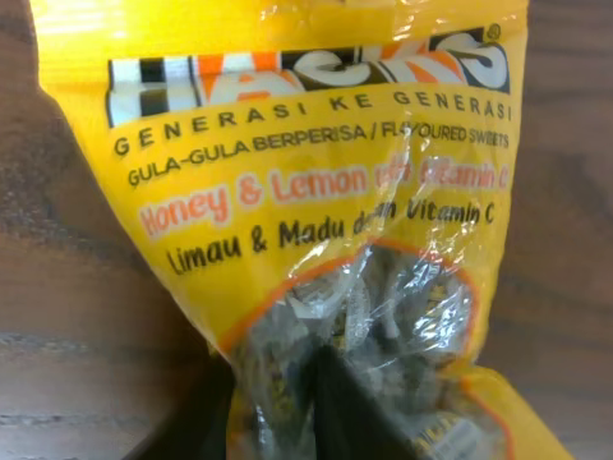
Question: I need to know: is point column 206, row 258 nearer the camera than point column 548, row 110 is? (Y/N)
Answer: Y

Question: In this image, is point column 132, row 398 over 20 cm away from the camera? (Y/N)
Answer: N

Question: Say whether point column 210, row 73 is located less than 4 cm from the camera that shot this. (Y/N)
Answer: N

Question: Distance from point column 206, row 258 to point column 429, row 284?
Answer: 5.3 cm

